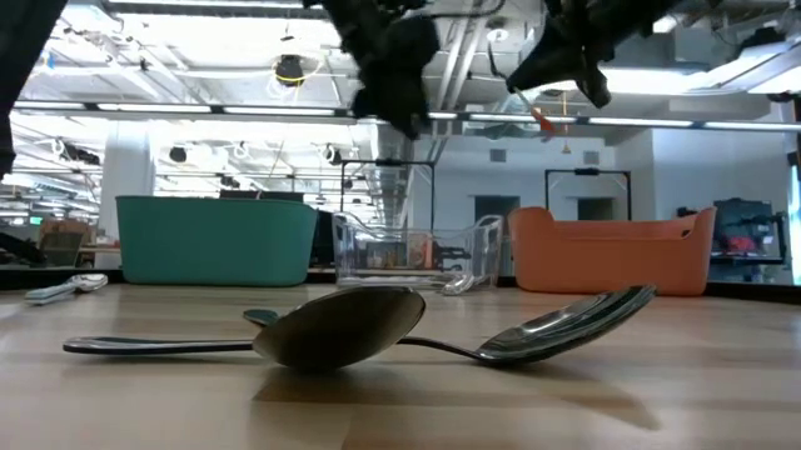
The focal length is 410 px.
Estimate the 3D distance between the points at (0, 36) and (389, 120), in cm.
38.6
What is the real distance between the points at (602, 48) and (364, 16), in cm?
25.9
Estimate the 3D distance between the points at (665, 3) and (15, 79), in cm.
64.2
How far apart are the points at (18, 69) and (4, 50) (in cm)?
2.4
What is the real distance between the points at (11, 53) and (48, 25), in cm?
5.2
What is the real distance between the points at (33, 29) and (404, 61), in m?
0.371
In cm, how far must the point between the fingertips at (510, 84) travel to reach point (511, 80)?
0.7
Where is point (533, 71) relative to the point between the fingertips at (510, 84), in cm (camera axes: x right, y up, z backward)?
1.9, 0.5, 2.3
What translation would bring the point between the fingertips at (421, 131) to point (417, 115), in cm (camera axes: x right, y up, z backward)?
-0.6, 1.2, 2.8
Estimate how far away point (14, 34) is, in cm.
38.7
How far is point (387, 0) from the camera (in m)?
0.503
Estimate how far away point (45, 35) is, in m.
0.422
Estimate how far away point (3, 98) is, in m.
0.399
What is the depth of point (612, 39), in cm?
41.2
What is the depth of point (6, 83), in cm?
39.7
